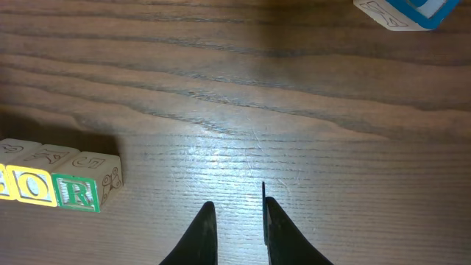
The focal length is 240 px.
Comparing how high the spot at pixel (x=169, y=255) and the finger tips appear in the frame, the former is lower.
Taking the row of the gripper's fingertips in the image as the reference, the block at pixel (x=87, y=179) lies above it.
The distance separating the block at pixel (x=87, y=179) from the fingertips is 106 mm.
